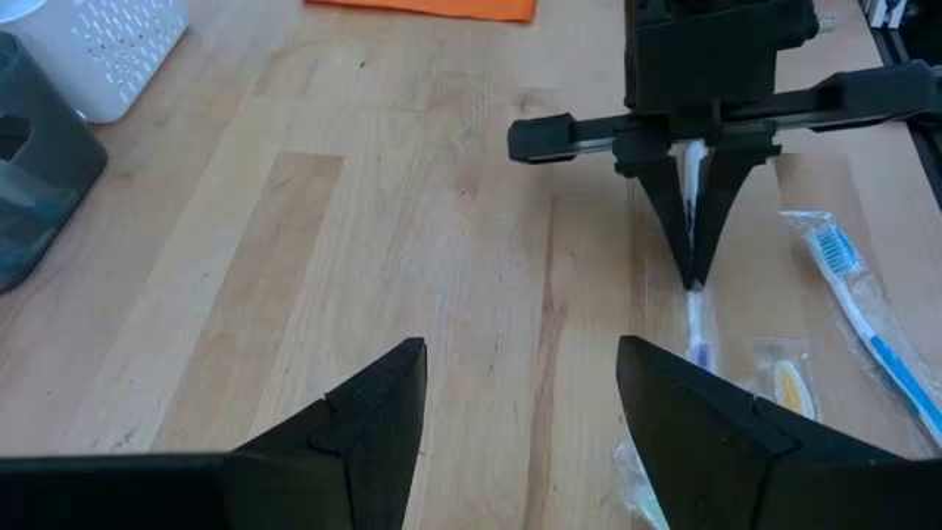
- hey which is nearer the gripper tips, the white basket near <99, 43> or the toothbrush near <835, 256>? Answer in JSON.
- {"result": "toothbrush"}
